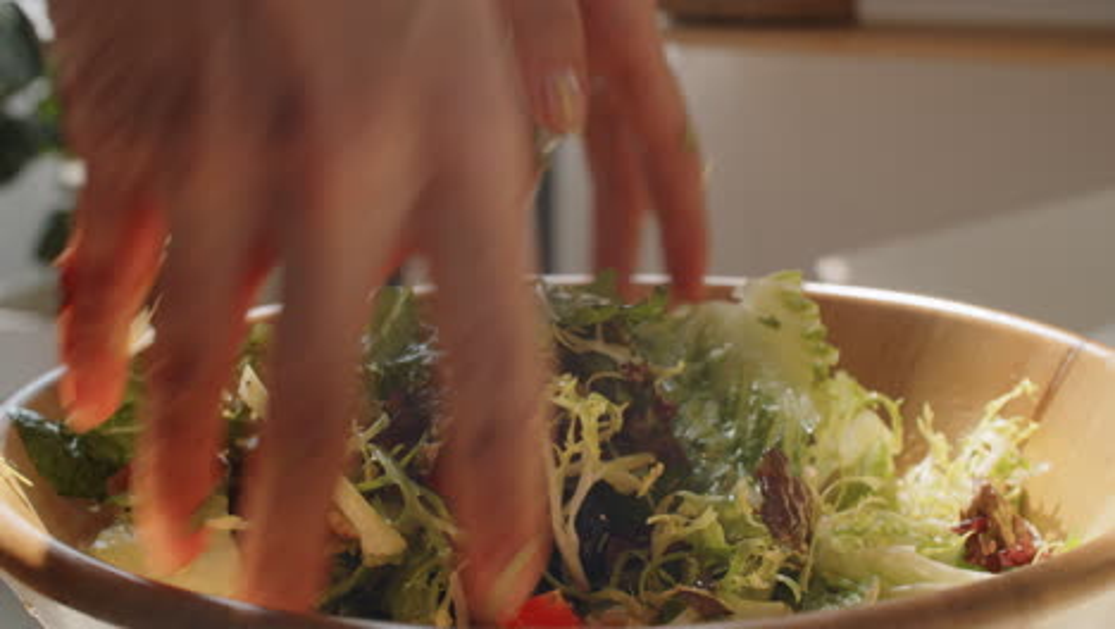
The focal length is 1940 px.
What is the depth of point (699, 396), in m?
0.453
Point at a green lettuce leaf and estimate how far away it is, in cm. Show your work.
Pixel: (744, 377)
Edge pixels: (706, 489), (777, 275)
Apparent size = sqrt((777 - 706)^2 + (489 - 275)^2) = 225 px
True size: about 5.4 cm
Depth = focal length * true size / apparent size = 1940 * 5.4 / 225 = 46.6 cm
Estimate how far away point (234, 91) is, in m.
0.279
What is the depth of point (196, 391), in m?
0.285
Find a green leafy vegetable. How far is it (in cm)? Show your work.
Pixel: (75, 453)
Edge pixels: (15, 427), (122, 468)
Apparent size = sqrt((122 - 15)^2 + (468 - 427)^2) = 115 px
True size: about 2.4 cm
Depth = focal length * true size / apparent size = 1940 * 2.4 / 115 = 40.5 cm
